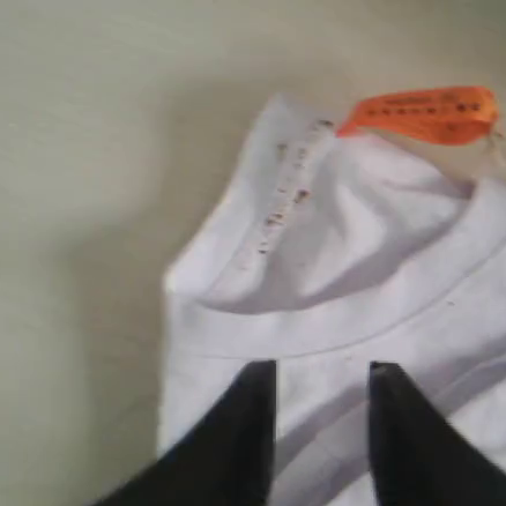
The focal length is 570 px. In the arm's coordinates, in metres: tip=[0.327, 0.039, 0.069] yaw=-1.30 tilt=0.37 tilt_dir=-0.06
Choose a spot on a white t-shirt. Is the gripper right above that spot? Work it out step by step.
White t-shirt: at (342, 257)
Spot straight below the gripper: (294, 336)
Offset right in the picture ~ 0.017 m
Offset up in the picture ~ 0.029 m
Picture right, in the arm's axes = (cos(yaw), sin(yaw)) = (cos(-1.30), sin(-1.30)) = (0.267, -0.964)
Picture up, in the arm's axes = (-sin(yaw), cos(yaw)) = (0.964, 0.267)
Move = offset right * picture right + offset up * picture up = 0.017 * (0.267, -0.964) + 0.029 * (0.964, 0.267) = (0.032, -0.009) m
Goal = tip + move = (0.327, 0.039) + (0.032, -0.009) = (0.359, 0.030) m
Distance to move = sqrt(0.032**2 + (-0.009)**2) = 0.033 m
Lined up (within 0.02 m)? 0.033 >= 0.02, so no
